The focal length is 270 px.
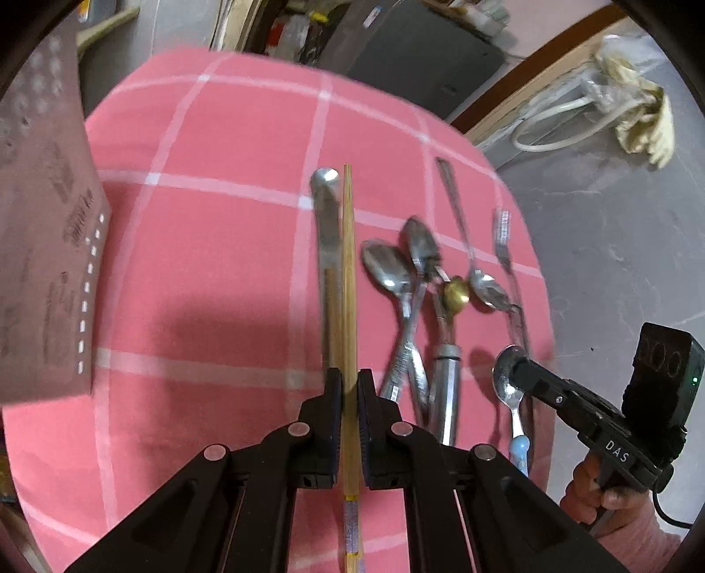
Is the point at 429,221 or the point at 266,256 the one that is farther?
the point at 429,221

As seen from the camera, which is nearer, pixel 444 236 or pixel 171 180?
pixel 171 180

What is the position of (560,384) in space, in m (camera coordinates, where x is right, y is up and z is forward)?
(0.146, -0.053, 0.139)

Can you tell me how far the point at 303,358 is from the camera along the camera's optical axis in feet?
0.470

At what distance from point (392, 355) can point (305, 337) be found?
0.182 feet

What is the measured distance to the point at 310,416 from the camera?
0.286ft

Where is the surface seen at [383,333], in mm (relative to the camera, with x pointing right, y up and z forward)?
(22, -16, 167)

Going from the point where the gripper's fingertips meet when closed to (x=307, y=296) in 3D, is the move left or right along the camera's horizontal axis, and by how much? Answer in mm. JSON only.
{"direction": "left", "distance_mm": 22}

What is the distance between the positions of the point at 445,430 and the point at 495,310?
129 mm

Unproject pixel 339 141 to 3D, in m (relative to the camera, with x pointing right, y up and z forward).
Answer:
(-0.006, 0.125, 0.178)

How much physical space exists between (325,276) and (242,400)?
0.273 ft

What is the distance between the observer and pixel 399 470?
0.066 metres

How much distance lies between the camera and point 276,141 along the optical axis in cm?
15.8

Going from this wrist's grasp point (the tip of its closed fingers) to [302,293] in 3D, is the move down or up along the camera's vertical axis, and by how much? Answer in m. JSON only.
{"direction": "up", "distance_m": 0.042}

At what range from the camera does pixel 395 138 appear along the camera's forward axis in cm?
20.2

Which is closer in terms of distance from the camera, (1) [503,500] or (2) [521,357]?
(1) [503,500]

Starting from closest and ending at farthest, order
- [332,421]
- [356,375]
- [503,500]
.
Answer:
[503,500] → [332,421] → [356,375]

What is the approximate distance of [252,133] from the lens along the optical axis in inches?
5.96

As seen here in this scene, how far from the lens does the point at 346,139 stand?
18.1cm

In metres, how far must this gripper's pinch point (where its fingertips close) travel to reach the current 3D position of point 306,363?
0.026

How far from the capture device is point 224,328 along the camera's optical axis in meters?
0.128

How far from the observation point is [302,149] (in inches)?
6.53

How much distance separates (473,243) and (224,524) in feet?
0.844

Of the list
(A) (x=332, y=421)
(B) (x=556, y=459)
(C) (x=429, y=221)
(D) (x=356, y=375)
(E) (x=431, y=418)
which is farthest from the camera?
(B) (x=556, y=459)

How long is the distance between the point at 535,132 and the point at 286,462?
2.939 feet

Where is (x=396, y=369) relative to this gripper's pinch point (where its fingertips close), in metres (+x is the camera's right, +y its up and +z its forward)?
(0.029, -0.002, 0.026)

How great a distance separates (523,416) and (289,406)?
21.0 centimetres
